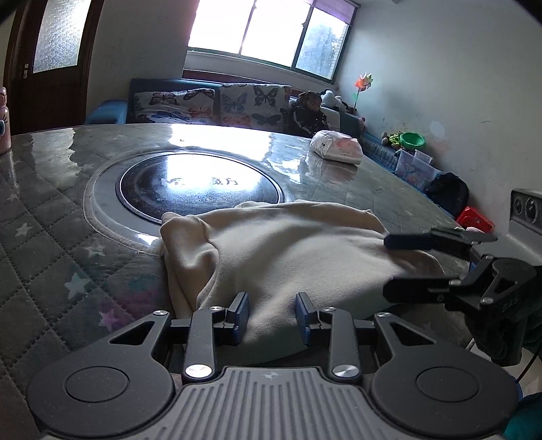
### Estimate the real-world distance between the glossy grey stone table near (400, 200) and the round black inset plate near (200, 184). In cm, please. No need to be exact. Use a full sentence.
The distance from the glossy grey stone table near (400, 200) to the round black inset plate near (200, 184) is 43cm.

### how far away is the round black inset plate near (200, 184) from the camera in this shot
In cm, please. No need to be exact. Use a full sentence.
From the look of it, the round black inset plate near (200, 184) is 33cm from the camera.

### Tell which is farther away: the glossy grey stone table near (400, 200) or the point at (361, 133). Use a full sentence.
Of the two, the glossy grey stone table near (400, 200) and the point at (361, 133), the farther is the point at (361, 133).

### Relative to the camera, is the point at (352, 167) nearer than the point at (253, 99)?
Yes.

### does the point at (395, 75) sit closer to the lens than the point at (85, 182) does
No.

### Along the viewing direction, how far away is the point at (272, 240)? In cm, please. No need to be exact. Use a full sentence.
The camera sees the point at (272, 240) at a depth of 21cm.

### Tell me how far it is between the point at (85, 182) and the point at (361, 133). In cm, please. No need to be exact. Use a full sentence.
A string stretched from the point at (85, 182) to the point at (361, 133) would measure 279cm.

